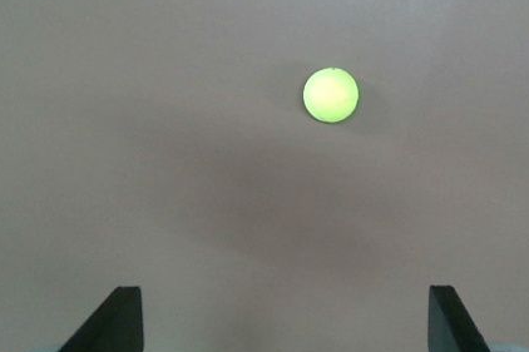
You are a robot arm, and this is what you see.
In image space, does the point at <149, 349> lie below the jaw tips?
Yes.

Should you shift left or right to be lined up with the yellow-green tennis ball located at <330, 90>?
Right, that's it.

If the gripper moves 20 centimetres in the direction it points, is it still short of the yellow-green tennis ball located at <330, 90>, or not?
Yes

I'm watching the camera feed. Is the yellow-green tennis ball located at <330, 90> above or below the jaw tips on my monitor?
In the picture, the yellow-green tennis ball located at <330, 90> is above the jaw tips.

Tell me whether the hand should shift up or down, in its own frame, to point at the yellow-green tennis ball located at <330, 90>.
You'd move up.

